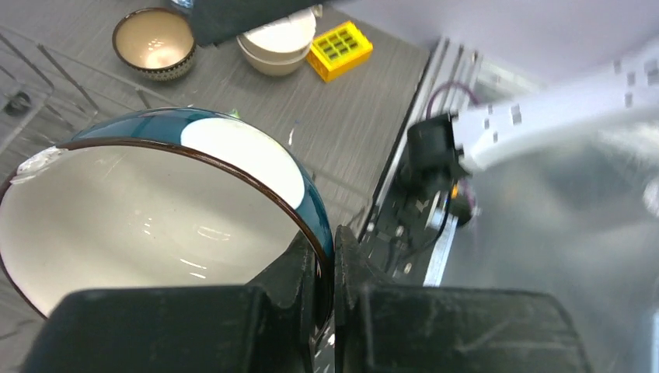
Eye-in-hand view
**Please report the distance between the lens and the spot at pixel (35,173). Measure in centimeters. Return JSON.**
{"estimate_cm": 11.2}

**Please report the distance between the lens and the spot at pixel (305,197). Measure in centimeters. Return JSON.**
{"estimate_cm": 11.1}

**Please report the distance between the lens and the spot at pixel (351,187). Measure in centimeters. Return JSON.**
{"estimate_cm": 51.2}

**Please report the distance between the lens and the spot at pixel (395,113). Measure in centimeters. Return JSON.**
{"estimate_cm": 57.1}

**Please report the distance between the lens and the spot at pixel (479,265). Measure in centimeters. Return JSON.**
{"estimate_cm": 50.4}

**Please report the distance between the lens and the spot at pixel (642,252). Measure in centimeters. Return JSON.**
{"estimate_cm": 56.1}

